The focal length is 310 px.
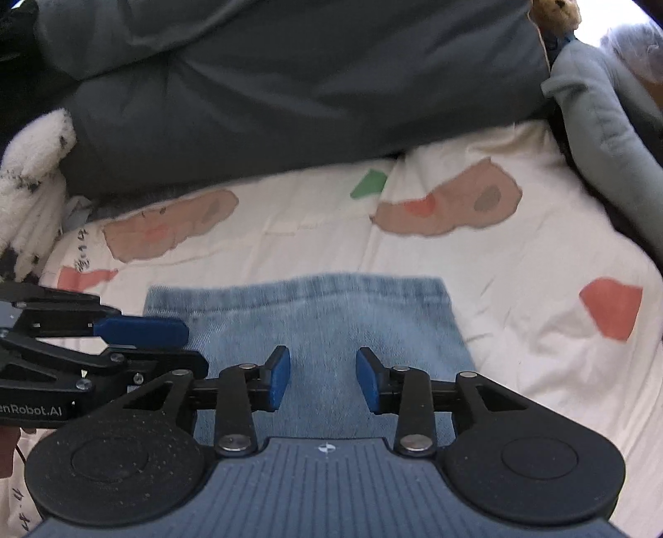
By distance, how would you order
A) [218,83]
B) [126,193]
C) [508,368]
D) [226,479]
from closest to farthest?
[226,479], [508,368], [218,83], [126,193]

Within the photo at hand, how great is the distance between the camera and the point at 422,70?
10.16 inches

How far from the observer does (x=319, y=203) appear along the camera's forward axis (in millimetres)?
325

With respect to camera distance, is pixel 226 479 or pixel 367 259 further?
pixel 367 259

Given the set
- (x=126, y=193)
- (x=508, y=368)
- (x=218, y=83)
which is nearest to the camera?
(x=508, y=368)

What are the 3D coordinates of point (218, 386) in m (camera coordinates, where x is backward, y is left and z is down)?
(-0.082, 0.031, 0.032)

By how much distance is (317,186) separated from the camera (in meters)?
0.344

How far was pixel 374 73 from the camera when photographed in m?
0.275

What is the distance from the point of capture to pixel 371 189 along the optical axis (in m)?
0.329

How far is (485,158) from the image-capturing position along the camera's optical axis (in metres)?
0.286

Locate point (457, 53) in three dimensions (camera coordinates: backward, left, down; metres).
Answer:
(-0.239, -0.141, -0.240)

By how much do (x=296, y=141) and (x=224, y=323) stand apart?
10.22 inches

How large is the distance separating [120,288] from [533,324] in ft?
1.313

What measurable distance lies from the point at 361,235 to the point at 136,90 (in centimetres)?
35.3

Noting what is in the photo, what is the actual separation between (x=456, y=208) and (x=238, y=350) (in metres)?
0.245

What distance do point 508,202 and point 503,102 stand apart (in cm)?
12.6

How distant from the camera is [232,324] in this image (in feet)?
0.519

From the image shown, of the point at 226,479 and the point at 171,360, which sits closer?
the point at 226,479

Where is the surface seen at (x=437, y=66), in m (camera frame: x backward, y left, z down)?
(-0.252, -0.118, -0.223)

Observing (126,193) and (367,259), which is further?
(126,193)

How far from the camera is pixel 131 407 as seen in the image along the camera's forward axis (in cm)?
6.4

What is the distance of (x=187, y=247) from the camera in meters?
0.308

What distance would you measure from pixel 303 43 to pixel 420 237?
247 mm
